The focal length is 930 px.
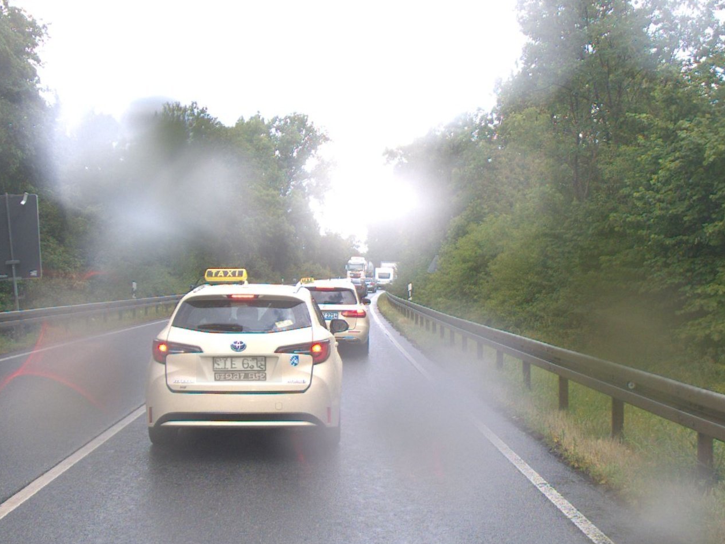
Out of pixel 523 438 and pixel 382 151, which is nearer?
pixel 523 438

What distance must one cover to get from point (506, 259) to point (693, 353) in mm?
12364

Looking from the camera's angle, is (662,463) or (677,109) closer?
(662,463)

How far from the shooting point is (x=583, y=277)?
21.9 meters

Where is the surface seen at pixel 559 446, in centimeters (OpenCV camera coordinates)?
(175, 148, 832)

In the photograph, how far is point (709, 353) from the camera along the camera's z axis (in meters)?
14.8

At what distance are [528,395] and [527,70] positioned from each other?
12664mm

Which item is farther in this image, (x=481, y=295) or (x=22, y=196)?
(x=481, y=295)

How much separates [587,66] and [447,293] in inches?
672

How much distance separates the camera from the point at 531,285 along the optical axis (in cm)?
2807

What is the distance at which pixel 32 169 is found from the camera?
2853 centimetres

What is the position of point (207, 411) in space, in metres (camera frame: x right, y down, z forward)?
(-1.27, 1.09, 7.60)

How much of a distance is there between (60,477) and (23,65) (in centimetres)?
2031

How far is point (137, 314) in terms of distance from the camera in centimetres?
3282

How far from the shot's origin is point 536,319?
81.8 ft

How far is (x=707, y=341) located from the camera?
15305 mm

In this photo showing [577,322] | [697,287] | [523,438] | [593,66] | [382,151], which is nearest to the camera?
[523,438]

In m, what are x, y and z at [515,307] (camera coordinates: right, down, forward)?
(4.35, 0.95, 26.55)

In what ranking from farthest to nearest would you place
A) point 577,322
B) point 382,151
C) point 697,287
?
point 382,151
point 577,322
point 697,287

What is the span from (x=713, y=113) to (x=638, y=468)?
11.9 metres

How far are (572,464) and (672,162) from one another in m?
9.02

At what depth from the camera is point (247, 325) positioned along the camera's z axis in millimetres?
8338

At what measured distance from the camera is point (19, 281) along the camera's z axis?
2306 cm
